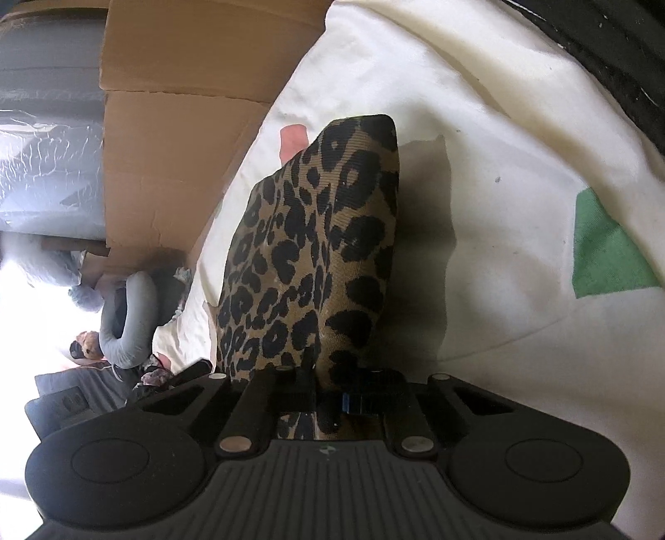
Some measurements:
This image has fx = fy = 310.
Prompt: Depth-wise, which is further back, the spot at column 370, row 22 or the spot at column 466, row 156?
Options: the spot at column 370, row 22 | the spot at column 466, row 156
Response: the spot at column 370, row 22

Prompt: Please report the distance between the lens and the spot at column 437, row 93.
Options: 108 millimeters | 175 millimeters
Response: 108 millimeters

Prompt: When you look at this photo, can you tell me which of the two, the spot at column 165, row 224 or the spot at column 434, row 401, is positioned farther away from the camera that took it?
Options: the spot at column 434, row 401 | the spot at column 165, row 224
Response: the spot at column 165, row 224

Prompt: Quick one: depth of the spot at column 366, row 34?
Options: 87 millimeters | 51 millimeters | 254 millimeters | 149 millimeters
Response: 149 millimeters

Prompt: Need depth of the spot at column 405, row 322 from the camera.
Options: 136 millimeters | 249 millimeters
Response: 136 millimeters

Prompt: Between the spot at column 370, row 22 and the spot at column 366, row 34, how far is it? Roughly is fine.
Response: 10 millimeters

